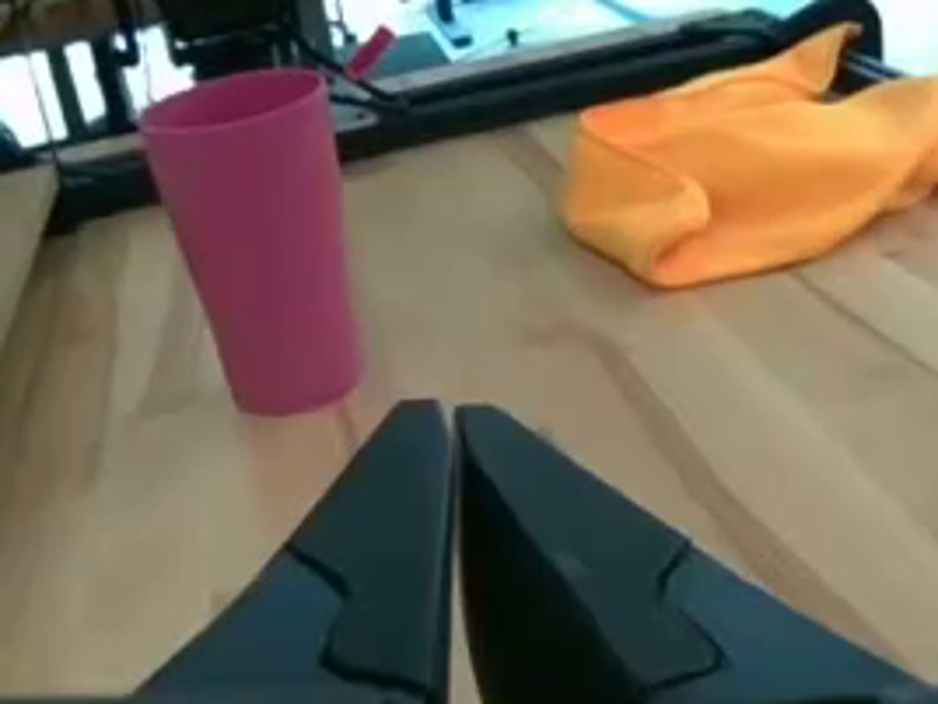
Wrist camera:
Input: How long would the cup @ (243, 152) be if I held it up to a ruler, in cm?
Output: 14.7 centimeters.
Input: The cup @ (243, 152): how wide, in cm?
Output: 6.5 centimeters.
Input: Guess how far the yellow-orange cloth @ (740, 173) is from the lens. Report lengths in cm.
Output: 55.7 centimeters.
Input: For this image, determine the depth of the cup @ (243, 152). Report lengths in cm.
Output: 42.7 centimeters.
